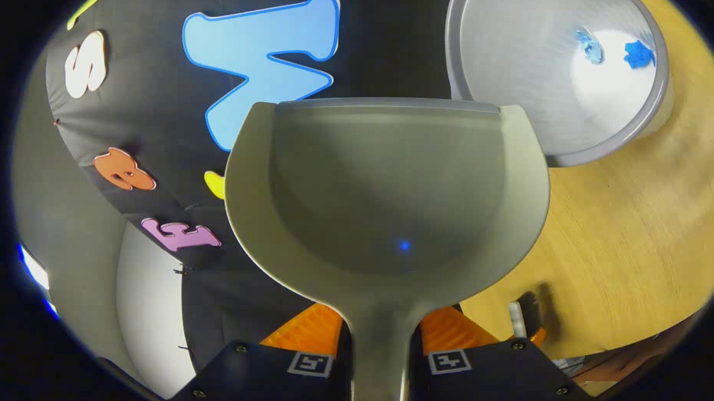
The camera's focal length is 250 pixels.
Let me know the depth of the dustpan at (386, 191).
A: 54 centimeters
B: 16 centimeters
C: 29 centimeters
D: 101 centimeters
B

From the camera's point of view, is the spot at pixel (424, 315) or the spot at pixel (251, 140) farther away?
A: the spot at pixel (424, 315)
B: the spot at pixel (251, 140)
B

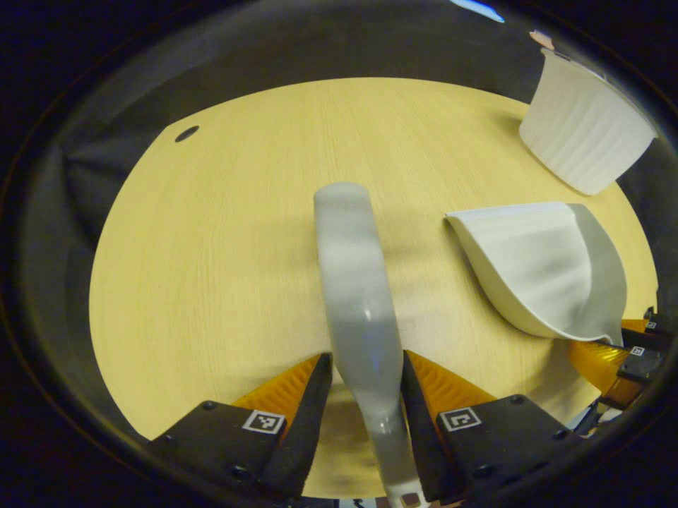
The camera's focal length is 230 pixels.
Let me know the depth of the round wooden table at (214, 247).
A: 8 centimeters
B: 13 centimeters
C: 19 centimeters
C

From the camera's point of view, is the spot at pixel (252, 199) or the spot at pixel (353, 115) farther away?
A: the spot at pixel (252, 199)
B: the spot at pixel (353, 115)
B

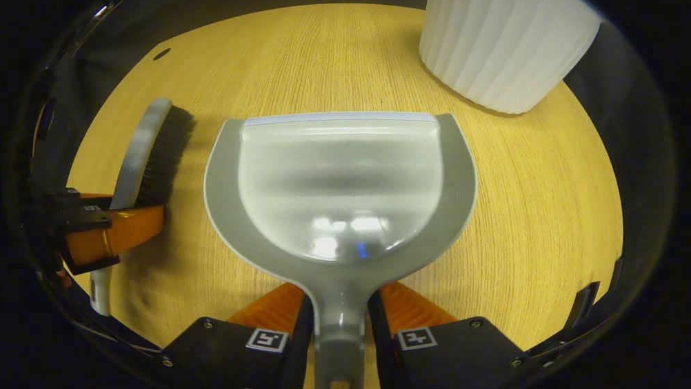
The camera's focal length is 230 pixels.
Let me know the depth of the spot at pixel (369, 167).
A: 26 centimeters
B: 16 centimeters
B

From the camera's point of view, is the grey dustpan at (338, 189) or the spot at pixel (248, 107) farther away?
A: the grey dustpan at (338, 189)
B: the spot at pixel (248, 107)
B

